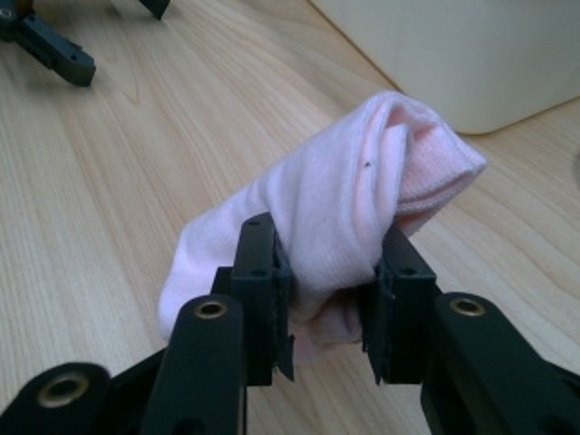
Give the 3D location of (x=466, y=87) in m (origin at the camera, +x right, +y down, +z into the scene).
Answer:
(0.078, -0.058, 0.176)

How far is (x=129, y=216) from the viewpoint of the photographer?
0.597 ft

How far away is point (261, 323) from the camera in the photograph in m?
0.07

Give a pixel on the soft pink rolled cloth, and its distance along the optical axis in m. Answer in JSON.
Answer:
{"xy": [334, 205], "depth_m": 0.082}

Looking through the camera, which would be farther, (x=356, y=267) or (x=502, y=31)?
(x=502, y=31)

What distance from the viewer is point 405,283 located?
2.78 inches

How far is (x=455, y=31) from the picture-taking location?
16.2 centimetres

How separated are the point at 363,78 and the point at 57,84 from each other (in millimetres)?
190

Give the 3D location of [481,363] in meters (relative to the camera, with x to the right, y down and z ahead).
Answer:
(0.027, 0.020, 0.055)

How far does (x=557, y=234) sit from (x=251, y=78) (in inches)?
6.98

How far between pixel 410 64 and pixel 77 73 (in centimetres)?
18.6

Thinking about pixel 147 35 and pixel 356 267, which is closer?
pixel 356 267

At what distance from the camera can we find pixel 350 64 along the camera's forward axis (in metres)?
0.24

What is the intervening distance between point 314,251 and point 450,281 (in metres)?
0.10

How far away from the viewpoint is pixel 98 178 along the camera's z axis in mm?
196

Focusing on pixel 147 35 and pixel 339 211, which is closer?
pixel 339 211

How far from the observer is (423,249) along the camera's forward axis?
6.55 inches

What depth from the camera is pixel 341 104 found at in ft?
0.72
